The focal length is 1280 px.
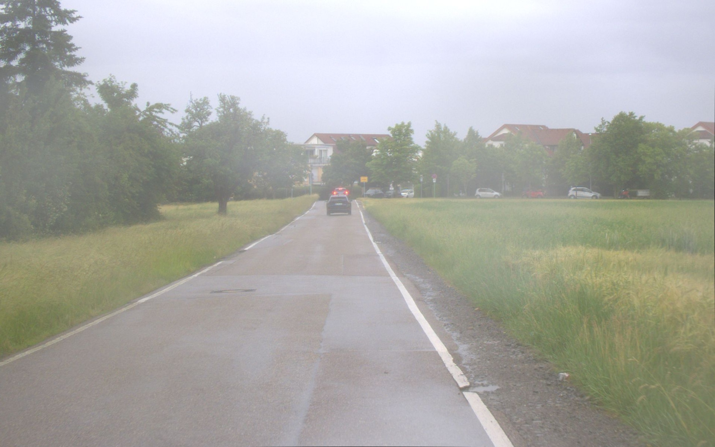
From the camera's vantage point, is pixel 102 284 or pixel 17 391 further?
pixel 102 284

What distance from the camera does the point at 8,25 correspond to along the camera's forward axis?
2240 inches

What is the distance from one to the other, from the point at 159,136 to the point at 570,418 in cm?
6283

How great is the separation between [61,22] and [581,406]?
51109 millimetres

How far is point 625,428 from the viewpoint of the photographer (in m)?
8.28

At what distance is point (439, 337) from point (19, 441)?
647cm

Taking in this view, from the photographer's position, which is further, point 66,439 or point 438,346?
point 438,346

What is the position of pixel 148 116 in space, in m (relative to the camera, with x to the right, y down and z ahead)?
(-11.35, -5.59, 69.99)

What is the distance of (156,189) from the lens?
2899 inches

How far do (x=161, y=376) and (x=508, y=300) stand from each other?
20.9 feet

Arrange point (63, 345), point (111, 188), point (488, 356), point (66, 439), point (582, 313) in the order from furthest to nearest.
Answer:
point (111, 188), point (63, 345), point (488, 356), point (582, 313), point (66, 439)

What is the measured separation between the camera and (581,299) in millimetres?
12206

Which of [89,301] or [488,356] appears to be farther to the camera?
[89,301]

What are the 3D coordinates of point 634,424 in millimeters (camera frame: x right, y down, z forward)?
(1785, 1302, 8154)

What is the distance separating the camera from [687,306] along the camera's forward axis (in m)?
10.2

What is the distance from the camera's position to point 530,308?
15.1 m

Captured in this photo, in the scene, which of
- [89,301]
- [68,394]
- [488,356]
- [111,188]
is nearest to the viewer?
[68,394]

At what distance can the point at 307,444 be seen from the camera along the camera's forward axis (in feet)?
26.1

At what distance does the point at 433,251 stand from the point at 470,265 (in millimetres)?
9951

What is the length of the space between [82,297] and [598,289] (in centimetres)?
914

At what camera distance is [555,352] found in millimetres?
11744

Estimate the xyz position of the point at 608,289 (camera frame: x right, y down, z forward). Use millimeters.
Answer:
(2369, 658, 11943)

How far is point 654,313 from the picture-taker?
10188 mm
